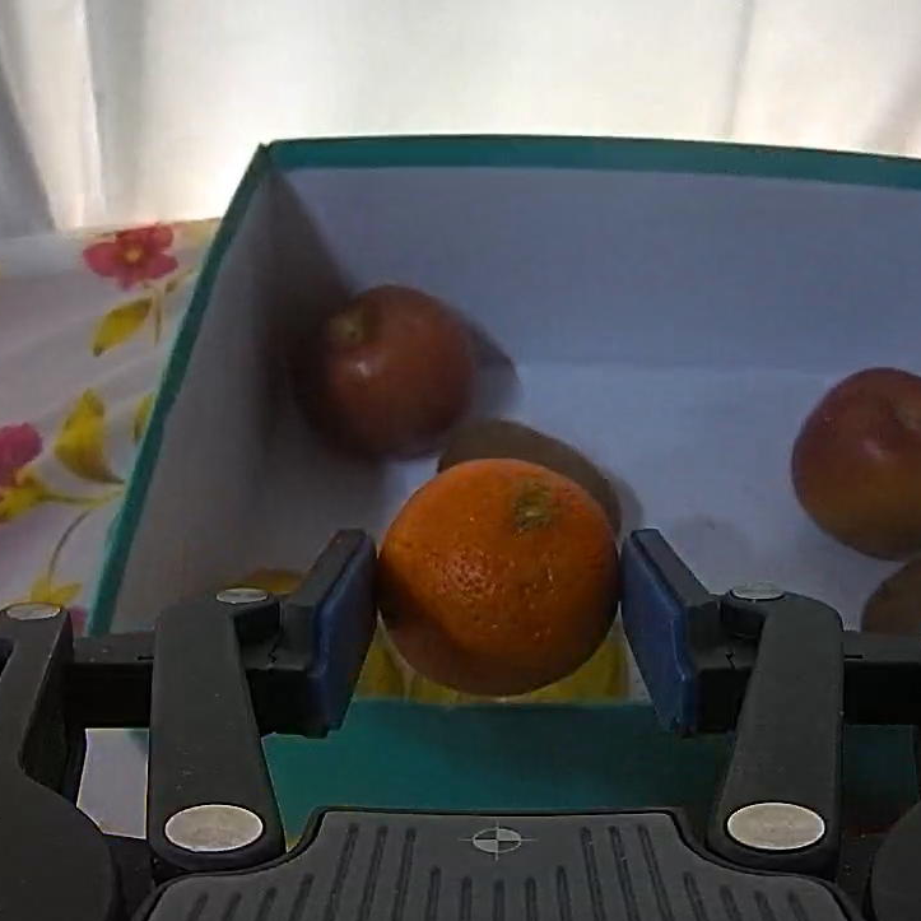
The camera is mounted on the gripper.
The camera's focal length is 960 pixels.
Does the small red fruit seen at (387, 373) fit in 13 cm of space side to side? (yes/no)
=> yes
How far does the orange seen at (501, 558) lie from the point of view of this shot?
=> Roughly 12.5 cm from the viewpoint.
